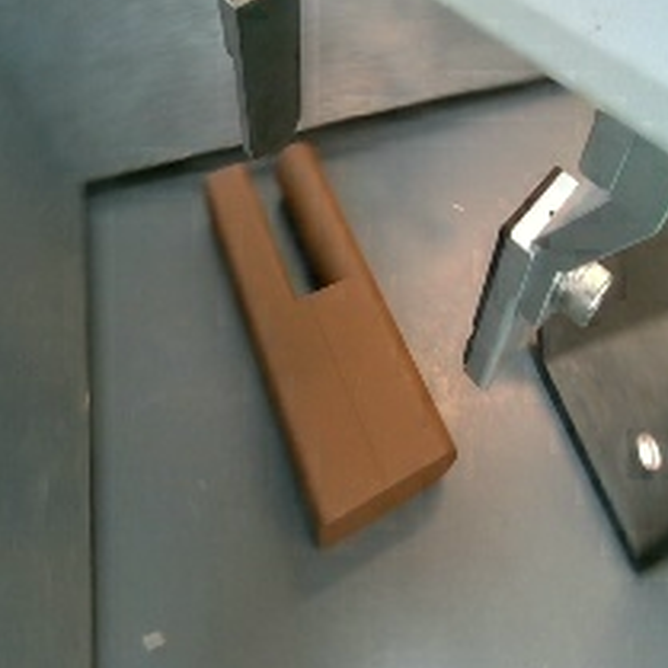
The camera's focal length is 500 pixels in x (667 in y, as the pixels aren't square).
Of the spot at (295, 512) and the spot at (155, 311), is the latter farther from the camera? Yes
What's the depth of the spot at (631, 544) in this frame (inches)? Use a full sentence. The spot at (631, 544) sits 7.9 in from the camera.
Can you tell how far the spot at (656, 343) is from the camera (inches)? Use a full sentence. In camera coordinates, the spot at (656, 343) has a depth of 9.6 in.
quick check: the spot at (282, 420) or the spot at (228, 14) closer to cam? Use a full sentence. Of the spot at (282, 420) and the spot at (228, 14), the camera is closer to the spot at (228, 14).
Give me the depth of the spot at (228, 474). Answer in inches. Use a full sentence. The distance between the lens and the spot at (228, 474) is 8.4 in.
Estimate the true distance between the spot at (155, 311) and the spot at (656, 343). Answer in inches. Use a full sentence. The Euclidean distance from the spot at (155, 311) to the spot at (656, 343) measures 9.8 in.
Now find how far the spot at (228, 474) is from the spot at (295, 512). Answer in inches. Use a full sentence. The distance from the spot at (295, 512) to the spot at (228, 474) is 1.2 in.
